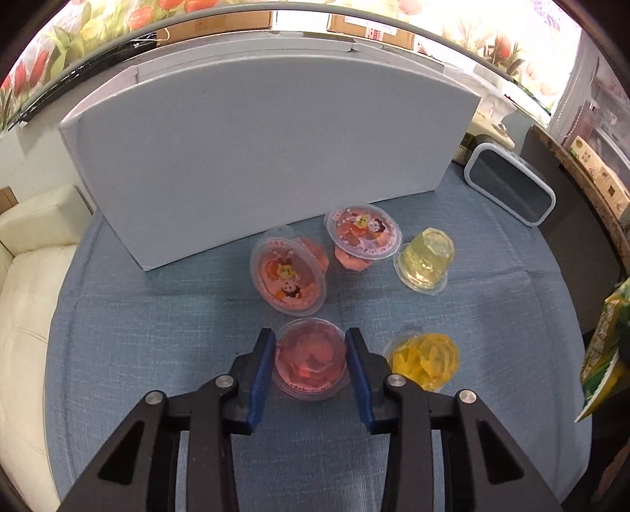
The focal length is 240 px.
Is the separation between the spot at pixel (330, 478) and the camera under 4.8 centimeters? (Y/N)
N
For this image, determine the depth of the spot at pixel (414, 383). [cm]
7.4 centimeters
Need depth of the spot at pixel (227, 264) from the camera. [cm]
15.6 centimeters
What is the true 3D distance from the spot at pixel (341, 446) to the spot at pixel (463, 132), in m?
0.259 meters
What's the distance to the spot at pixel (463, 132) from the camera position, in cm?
16.1 centimeters
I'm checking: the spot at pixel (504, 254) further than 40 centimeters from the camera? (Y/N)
N
